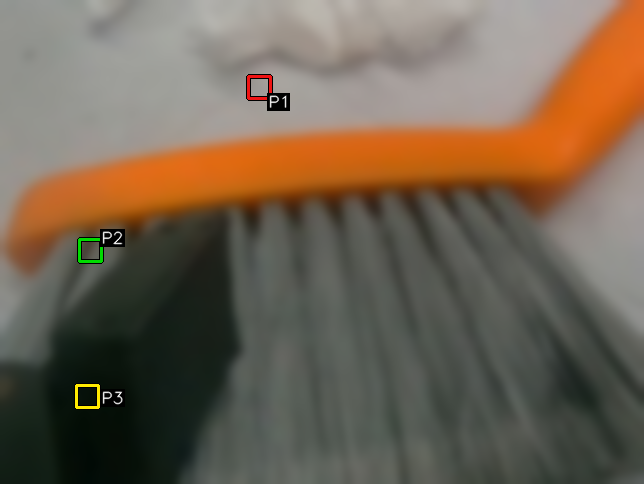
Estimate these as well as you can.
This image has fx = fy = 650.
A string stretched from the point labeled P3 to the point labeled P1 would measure 11.8cm.
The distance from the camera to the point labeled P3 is 7.0cm.
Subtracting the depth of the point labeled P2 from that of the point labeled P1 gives 4.6cm.
